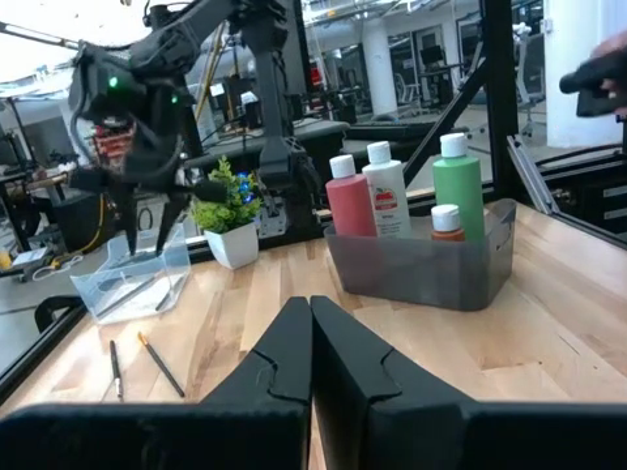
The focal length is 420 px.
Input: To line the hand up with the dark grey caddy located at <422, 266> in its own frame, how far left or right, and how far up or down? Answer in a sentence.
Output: To line the gripper up with the dark grey caddy located at <422, 266> in its own frame, it should move 15.0 centimetres right and 12.6 centimetres down.
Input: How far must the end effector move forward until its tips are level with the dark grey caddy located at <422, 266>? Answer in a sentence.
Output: Projected onto the approach axis, the distance from the fingertips to the dark grey caddy located at <422, 266> comes to 31.5 centimetres.
